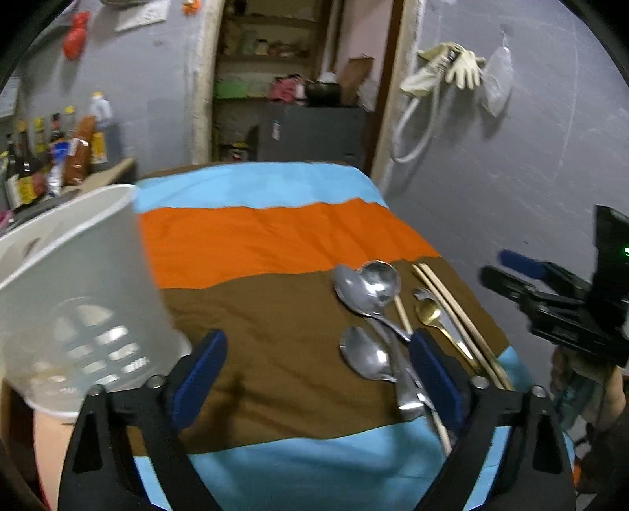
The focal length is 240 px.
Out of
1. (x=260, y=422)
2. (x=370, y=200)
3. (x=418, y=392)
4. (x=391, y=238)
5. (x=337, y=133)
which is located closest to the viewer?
(x=260, y=422)

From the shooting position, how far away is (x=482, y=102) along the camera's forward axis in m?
0.507

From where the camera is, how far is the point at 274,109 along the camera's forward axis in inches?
43.04

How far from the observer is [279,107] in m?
1.025

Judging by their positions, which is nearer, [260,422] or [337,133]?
[260,422]

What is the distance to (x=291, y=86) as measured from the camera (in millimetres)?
1340

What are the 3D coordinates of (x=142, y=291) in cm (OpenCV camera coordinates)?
(-8.6, 1.3, 9.7)

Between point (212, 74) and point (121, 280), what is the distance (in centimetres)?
80.9

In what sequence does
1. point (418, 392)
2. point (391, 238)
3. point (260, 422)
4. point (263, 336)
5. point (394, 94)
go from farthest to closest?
point (394, 94) → point (391, 238) → point (263, 336) → point (418, 392) → point (260, 422)

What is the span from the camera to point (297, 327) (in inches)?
7.47

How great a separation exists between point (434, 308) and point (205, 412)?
212 mm

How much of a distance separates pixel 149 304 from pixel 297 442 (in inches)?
4.38

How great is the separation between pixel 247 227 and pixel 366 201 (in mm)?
222

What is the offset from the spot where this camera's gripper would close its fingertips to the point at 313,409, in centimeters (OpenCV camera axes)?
(-0.1, 5.6, 0.3)

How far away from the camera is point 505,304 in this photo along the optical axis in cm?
59.8

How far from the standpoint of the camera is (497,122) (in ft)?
1.641

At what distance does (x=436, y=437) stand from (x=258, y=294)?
189 millimetres

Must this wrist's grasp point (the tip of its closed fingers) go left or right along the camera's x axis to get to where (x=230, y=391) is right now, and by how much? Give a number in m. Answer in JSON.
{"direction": "left", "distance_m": 0.057}

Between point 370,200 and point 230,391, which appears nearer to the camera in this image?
point 230,391

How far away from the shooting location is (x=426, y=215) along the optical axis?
903mm

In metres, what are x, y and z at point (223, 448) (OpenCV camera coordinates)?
(-0.055, 0.109, 0.105)

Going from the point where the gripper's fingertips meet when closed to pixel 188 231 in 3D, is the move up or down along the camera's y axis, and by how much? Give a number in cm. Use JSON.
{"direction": "up", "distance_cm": 7.6}

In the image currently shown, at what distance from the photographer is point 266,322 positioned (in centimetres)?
18.9

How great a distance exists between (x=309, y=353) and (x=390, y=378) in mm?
63

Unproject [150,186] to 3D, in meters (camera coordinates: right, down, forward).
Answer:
(-0.294, -0.140, 0.339)

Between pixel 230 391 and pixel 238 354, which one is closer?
pixel 230 391

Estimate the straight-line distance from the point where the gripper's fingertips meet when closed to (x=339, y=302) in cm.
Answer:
8.9
